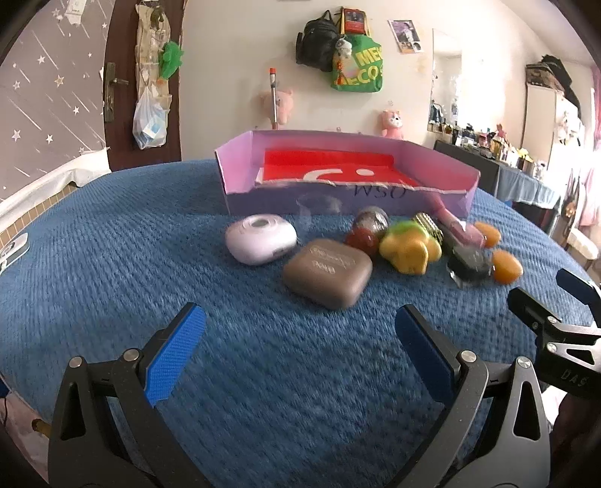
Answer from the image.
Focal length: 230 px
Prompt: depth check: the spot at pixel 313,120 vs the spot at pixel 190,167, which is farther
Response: The spot at pixel 313,120.

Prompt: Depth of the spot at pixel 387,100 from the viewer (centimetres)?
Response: Approximately 127.2 centimetres.

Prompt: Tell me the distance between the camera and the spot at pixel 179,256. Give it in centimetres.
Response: Approximately 16.9 centimetres.

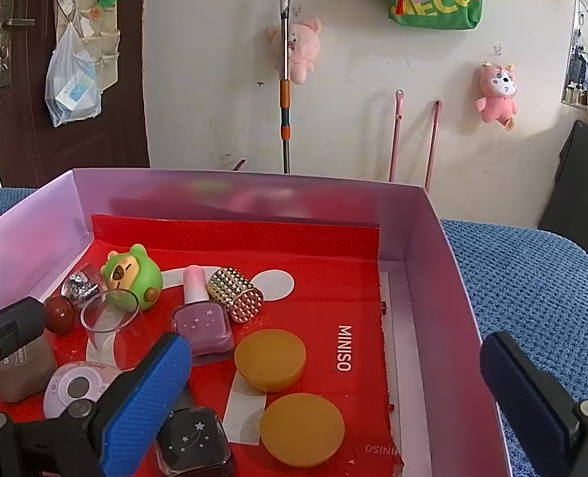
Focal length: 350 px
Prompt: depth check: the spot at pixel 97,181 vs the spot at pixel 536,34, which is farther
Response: The spot at pixel 536,34.

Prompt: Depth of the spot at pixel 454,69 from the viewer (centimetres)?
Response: Approximately 108.3 centimetres.

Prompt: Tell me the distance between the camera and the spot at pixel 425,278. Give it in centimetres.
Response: Approximately 20.2 centimetres.

